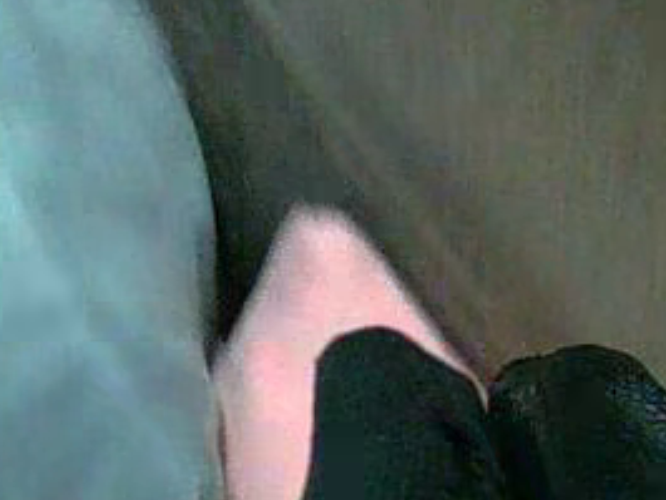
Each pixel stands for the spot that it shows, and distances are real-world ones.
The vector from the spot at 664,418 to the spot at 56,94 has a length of 139 millimetres.
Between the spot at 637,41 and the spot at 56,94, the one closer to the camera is the spot at 637,41.
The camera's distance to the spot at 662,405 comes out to 80 millimetres.
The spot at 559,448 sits 71 millimetres from the camera.
